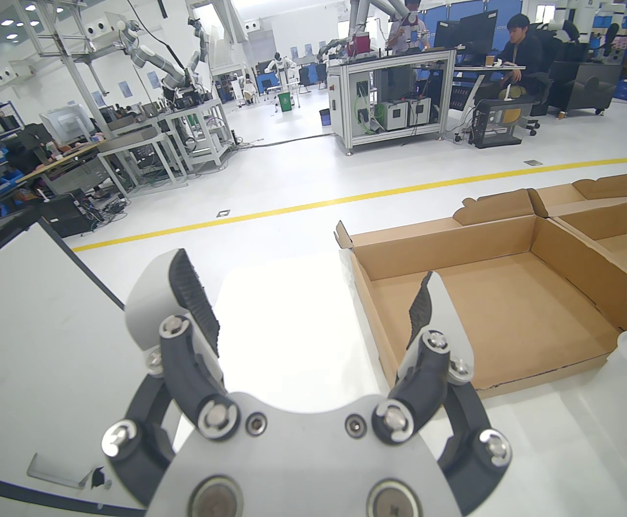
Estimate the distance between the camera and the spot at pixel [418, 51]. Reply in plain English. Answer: About 2.42 m.
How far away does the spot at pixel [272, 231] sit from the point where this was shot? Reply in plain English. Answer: Its depth is about 1.90 m.
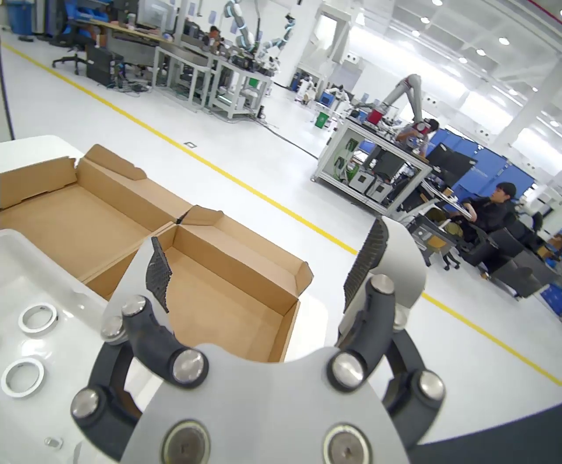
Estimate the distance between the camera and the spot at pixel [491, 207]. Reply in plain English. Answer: About 2.46 m.
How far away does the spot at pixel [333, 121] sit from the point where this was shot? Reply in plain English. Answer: Its depth is about 6.99 m.
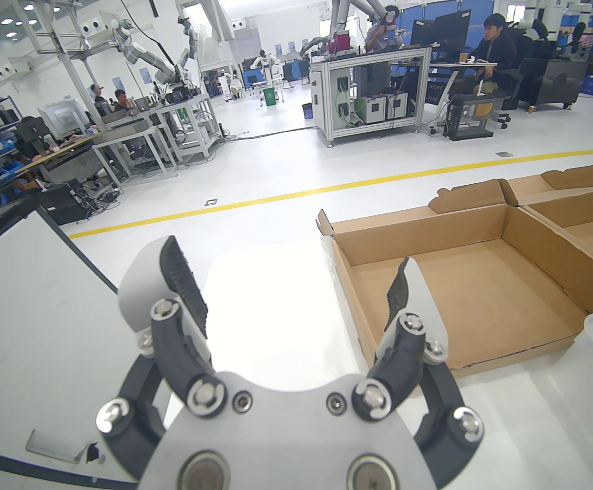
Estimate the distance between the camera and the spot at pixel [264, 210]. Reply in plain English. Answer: About 1.99 m.
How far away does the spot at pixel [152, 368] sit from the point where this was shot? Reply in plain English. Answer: Its depth is about 0.08 m.
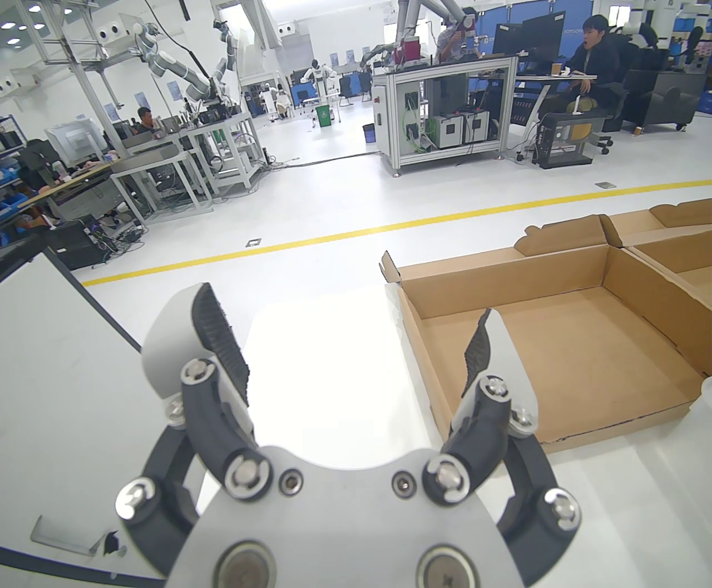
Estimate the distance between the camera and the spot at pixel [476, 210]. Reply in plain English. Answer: About 2.07 m.
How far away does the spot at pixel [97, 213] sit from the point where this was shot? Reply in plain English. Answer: Its depth is about 2.99 m.
